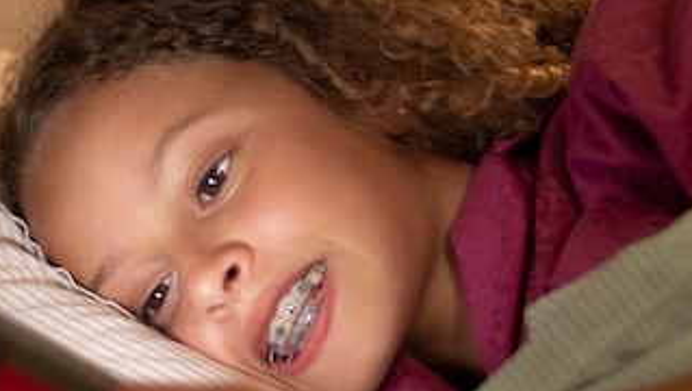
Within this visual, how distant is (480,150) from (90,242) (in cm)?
26

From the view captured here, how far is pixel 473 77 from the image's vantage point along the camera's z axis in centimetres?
99

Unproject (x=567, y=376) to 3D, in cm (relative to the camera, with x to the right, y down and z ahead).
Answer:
(9, 8, 67)

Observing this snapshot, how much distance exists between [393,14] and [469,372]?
24cm

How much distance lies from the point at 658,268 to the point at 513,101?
33 cm

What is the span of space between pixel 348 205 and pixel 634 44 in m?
0.19

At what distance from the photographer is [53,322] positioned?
82 cm

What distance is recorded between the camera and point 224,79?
95 centimetres

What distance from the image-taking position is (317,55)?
0.98 meters

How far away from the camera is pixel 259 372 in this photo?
2.89ft

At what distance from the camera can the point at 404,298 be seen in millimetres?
904

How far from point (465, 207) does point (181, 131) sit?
17 centimetres

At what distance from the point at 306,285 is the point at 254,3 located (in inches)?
8.6

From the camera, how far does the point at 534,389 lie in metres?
0.67

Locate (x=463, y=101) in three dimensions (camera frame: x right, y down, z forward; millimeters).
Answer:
(73, -59, 986)

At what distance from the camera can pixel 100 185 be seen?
36.2 inches

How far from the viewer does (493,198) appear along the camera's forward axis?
91 centimetres

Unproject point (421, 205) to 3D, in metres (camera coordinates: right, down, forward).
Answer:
(0.05, 0.01, 0.96)

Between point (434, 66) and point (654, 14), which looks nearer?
point (654, 14)
